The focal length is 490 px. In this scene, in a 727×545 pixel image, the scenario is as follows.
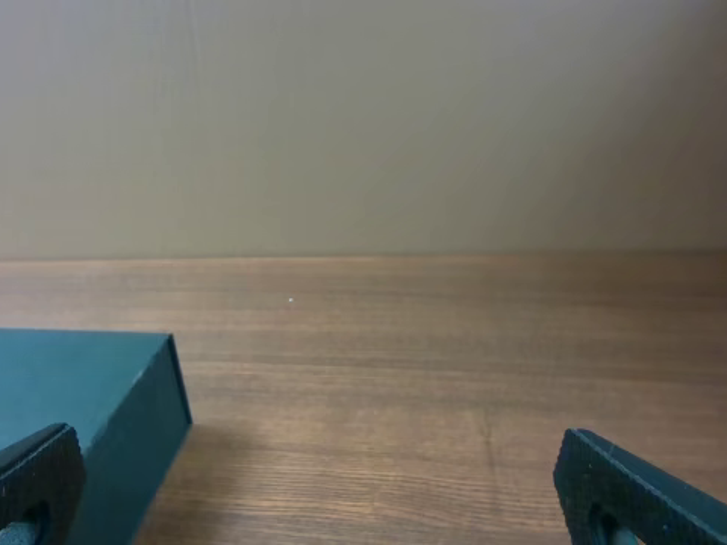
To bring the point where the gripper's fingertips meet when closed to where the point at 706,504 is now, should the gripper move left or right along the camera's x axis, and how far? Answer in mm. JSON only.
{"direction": "right", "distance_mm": 54}

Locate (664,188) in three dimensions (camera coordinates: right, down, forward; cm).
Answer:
(34.8, -9.8, 59.9)

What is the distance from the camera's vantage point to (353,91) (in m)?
0.555

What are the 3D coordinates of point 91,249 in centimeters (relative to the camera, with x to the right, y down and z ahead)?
(-37.7, -3.3, 64.9)

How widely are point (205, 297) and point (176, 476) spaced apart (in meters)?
0.255

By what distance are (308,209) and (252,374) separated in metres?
0.261

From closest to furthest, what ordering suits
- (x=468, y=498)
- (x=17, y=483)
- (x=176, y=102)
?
(x=17, y=483)
(x=468, y=498)
(x=176, y=102)

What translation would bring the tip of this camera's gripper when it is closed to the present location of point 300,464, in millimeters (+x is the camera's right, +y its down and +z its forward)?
(-35, 95, 237)

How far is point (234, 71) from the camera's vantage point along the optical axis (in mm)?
547

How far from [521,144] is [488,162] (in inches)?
1.61

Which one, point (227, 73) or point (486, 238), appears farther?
point (486, 238)

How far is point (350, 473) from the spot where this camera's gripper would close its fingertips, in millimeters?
250

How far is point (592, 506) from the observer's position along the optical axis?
0.087 meters

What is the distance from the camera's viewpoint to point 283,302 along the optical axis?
534 mm

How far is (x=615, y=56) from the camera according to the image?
53.7 centimetres

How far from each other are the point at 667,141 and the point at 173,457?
59.8 centimetres

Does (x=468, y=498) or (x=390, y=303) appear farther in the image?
(x=390, y=303)

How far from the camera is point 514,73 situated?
0.545 metres

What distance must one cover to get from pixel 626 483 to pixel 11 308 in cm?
63.7

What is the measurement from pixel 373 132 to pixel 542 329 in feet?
0.935

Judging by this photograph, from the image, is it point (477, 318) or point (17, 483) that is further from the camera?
point (477, 318)

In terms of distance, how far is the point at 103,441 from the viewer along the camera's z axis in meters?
0.248

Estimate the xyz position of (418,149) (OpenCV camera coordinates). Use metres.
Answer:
(0.063, -0.145, 0.583)

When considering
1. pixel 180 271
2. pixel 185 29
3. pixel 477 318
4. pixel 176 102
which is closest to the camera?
pixel 477 318

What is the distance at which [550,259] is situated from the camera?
24.20 inches

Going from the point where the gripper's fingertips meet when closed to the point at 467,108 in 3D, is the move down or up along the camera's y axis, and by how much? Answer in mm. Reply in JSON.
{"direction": "up", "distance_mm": 219}

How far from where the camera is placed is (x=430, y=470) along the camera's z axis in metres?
0.328
